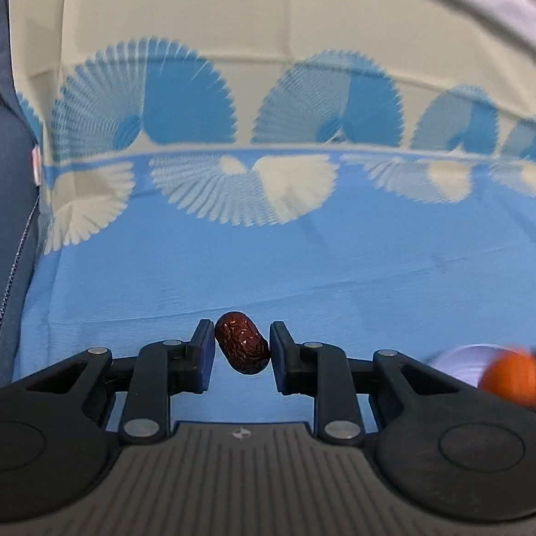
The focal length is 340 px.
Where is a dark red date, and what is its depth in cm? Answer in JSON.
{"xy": [242, 344], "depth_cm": 14.7}
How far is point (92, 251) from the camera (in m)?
0.394
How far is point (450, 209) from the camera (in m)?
0.472
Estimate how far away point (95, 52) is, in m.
0.372
